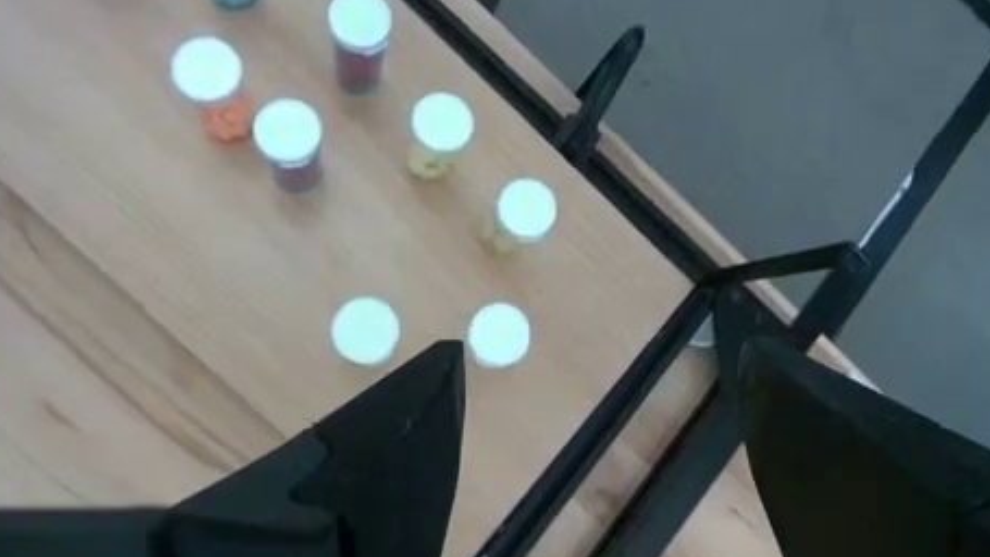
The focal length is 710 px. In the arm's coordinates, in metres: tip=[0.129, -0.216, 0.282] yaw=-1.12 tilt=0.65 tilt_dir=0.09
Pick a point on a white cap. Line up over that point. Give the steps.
White cap: at (207, 64)
Spot straight below the gripper: (428, 404)
Gap right in the image ≈ -0.101 m
Gap up in the image ≈ 0.130 m
Image right, in the arm's axes = (cos(yaw), sin(yaw)) = (cos(-1.12), sin(-1.12)) = (0.436, -0.900)
Image up, in the arm's axes = (-sin(yaw), cos(yaw)) = (0.900, 0.436)
Move = gap right × image right + gap up × image up = -0.101 × (0.436, -0.900) + 0.130 × (0.900, 0.436) = (0.073, 0.148) m
New position = tip + move = (0.129, -0.216) + (0.073, 0.148) = (0.202, -0.068) m
Distance to move = √(0.073² + 0.148²) = 0.165 m
Lined up already (within 0.02 m)? 0.165 ≥ 0.02, so no
